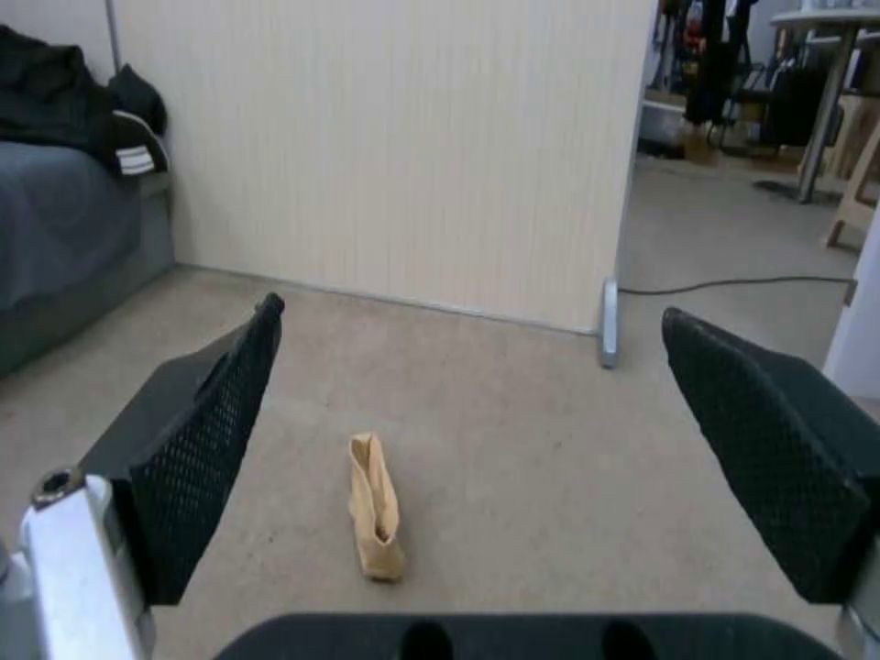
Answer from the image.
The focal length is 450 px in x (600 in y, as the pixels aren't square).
1. Jaw opening for the wrapper seen at <374, 508> in centimeters? Roughly is fine.
About 7 cm.
2. How far does the camera sit from the wrapper seen at <374, 508> in centimeters? Roughly is fine.
About 58 cm.
